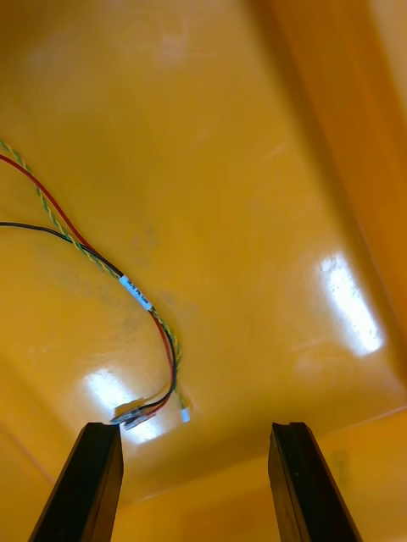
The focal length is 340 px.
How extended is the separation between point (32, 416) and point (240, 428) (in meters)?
0.144

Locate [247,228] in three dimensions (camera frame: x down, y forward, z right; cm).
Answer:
(-2.2, 17.7, 2.7)

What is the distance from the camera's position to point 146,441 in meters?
0.234

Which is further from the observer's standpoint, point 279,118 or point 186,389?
point 186,389

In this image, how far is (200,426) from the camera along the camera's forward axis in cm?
22.6

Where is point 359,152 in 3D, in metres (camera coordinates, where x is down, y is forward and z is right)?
(-0.055, 0.154, 0.076)

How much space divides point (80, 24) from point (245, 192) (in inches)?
4.22

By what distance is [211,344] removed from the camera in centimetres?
20.3

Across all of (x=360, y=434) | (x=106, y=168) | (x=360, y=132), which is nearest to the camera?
(x=360, y=132)

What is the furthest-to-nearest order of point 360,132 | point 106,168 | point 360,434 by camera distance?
point 360,434 > point 106,168 > point 360,132

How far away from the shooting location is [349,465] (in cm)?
20.2

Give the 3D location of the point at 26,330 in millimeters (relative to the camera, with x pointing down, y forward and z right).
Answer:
(37, 207, -106)

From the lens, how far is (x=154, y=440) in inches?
9.18

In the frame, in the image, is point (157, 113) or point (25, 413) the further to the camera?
point (25, 413)

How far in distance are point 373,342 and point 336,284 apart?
4.5 cm

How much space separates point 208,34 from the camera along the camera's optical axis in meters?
0.148

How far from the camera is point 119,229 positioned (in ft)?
0.595

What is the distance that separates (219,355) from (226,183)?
0.337 feet

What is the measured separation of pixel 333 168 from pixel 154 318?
126 mm

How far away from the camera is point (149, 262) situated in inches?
7.36

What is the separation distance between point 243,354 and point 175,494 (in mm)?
128

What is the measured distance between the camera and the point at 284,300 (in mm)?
190

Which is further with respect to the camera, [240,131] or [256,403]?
[256,403]
